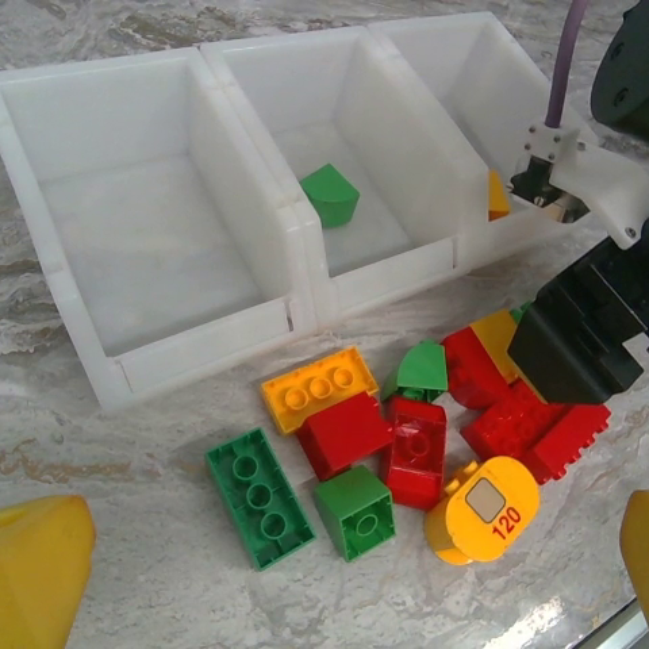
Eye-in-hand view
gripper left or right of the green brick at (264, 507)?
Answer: right
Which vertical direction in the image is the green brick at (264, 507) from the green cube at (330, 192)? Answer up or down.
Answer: down
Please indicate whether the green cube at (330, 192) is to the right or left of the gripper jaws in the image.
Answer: left
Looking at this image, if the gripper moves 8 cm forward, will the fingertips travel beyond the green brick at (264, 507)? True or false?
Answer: false
